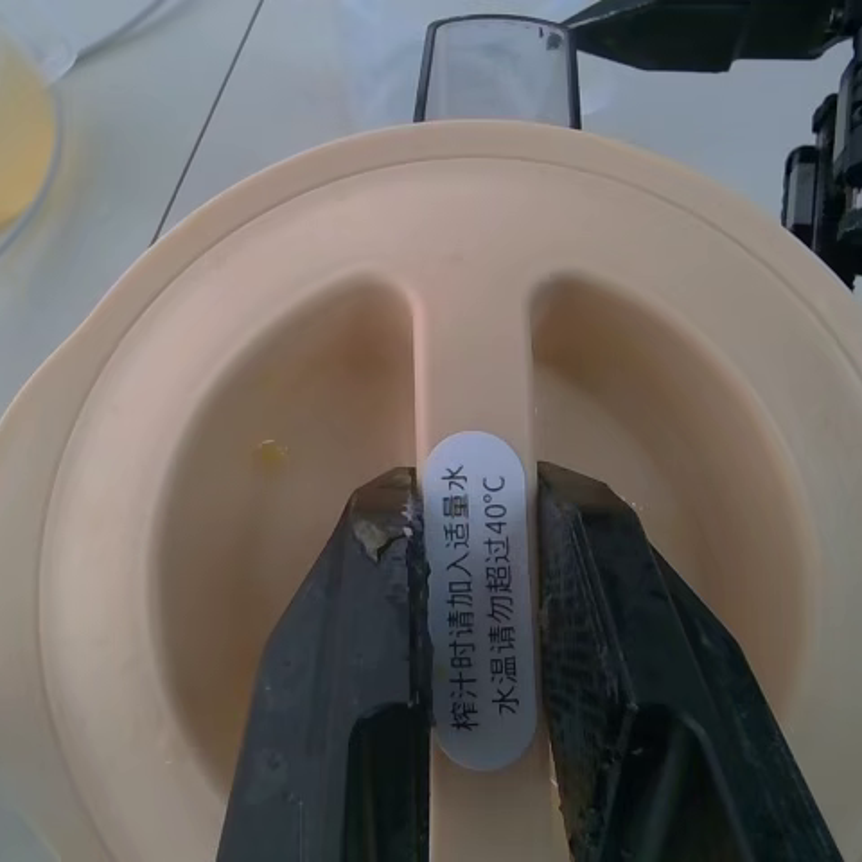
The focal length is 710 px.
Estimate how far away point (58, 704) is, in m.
0.090
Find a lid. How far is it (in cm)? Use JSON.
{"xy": [543, 288], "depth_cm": 10.2}
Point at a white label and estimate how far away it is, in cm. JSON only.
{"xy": [474, 476], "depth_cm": 9.0}
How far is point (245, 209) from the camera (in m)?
0.109
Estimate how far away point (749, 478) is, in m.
0.100
